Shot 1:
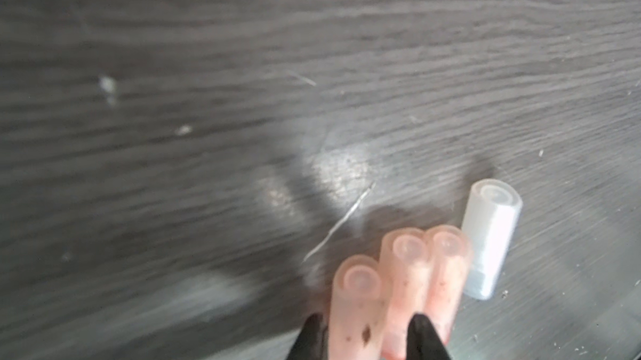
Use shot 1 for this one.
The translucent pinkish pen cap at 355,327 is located 0.2 in from the end effector's fingertips.
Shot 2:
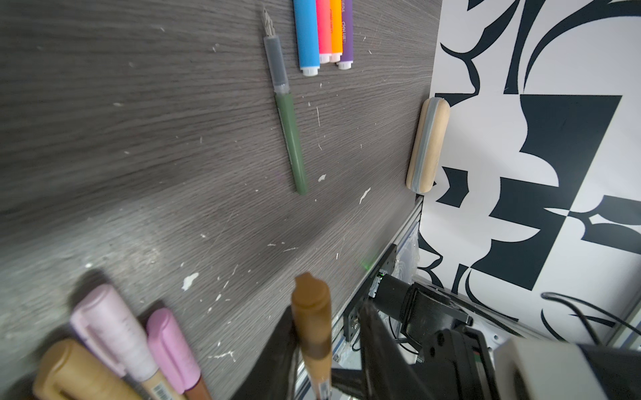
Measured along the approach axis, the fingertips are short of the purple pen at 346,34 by 6.4 in.
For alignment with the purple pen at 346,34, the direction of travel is right.
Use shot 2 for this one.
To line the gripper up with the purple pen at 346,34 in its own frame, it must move 4.5 in up.
